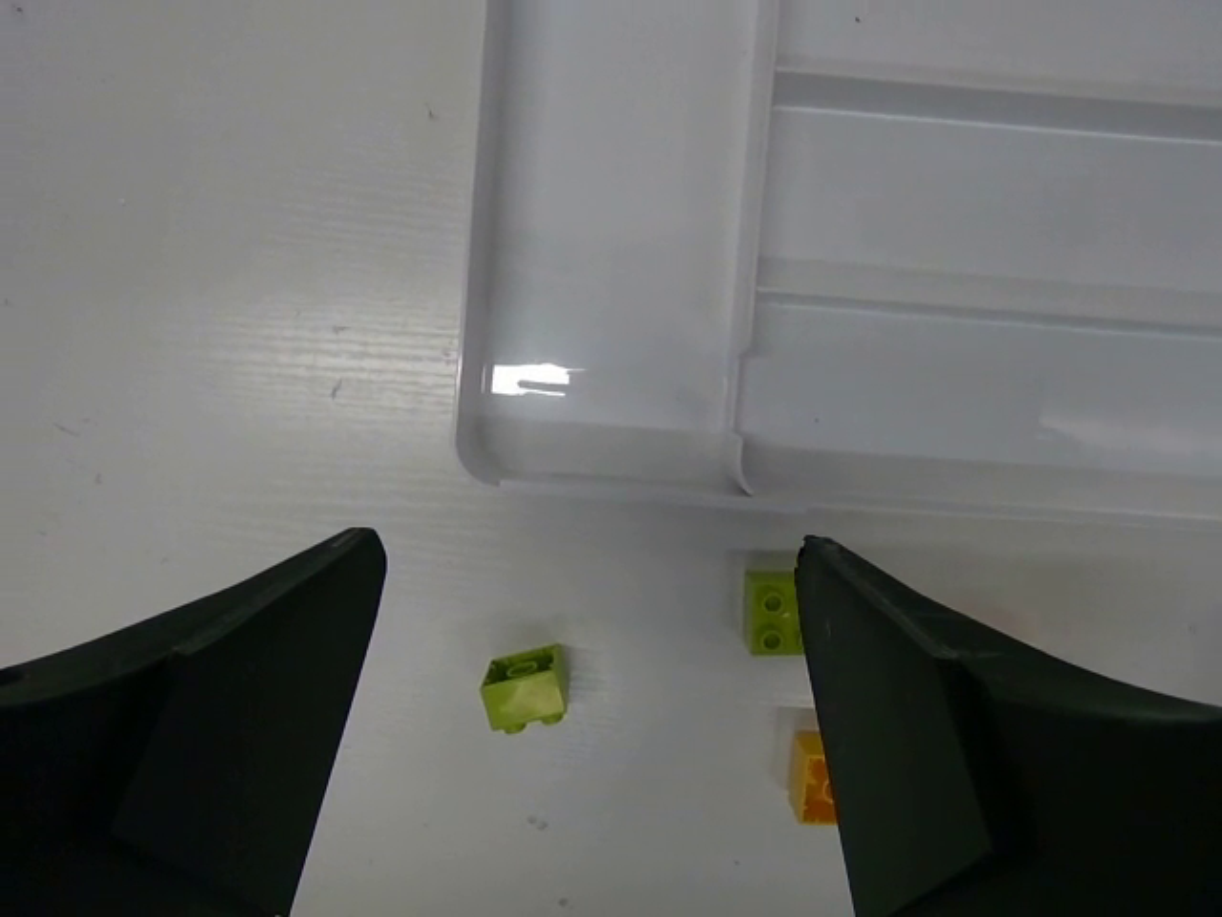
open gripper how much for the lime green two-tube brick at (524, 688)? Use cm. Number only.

3.4

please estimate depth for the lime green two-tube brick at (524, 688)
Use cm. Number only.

30.1

